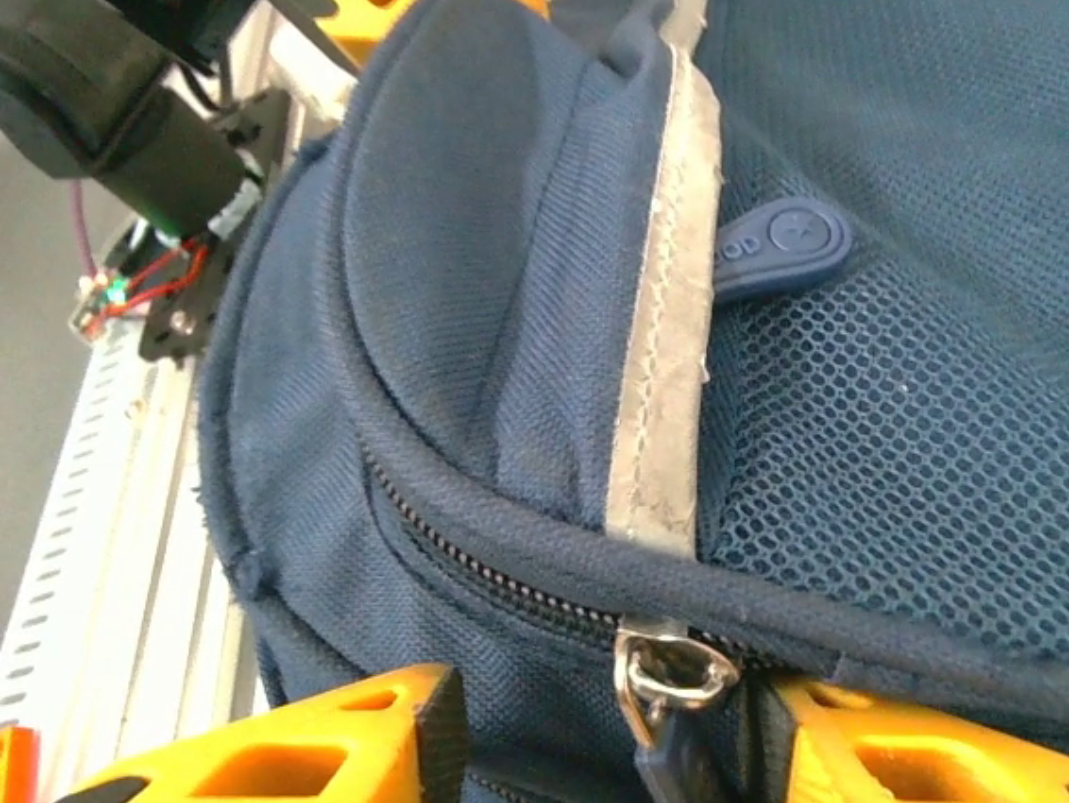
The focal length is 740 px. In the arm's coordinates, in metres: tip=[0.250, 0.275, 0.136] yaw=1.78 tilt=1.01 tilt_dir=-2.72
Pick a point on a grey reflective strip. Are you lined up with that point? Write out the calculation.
Grey reflective strip: pixel (661, 358)
Going straight down, the gripper lands at: (615, 711)
Gap right in the picture: about 0.016 m
Gap up in the picture: about 0.032 m
Picture right, in the arm's axes = (cos(yaw), sin(yaw)) = (cos(1.78), sin(1.78)) = (-0.208, 0.978)
Picture up, in the arm's axes = (-sin(yaw), cos(yaw)) = (-0.978, -0.208)
Move = gap right * picture right + gap up * picture up = 0.016 * (-0.208, 0.978) + 0.032 * (-0.978, -0.208) = (-0.035, 0.009) m
New position = tip + move = (0.250, 0.275) + (-0.035, 0.009) = (0.215, 0.284) m
Distance to move = sqrt((-0.035)^2 + 0.009^2) = 0.036 m
Lined up (within 0.02 m)? 0.036 >= 0.02, so no
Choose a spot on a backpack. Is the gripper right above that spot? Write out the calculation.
Backpack: pixel (983, 414)
Going straight down, the gripper lands at: (615, 711)
Gap right in the picture: about 0.050 m
Gap up in the picture: about 0.027 m
Picture right, in the arm's axes = (cos(yaw), sin(yaw)) = (cos(1.78), sin(1.78)) = (-0.208, 0.978)
Picture up, in the arm's axes = (-sin(yaw), cos(yaw)) = (-0.978, -0.208)
Move = gap right * picture right + gap up * picture up = 0.050 * (-0.208, 0.978) + 0.027 * (-0.978, -0.208) = (-0.037, 0.043) m
New position = tip + move = (0.250, 0.275) + (-0.037, 0.043) = (0.213, 0.318) m
Distance to move = sqrt((-0.037)^2 + 0.043^2) = 0.057 m
Lined up (within 0.02 m)? 0.057 >= 0.02, so no
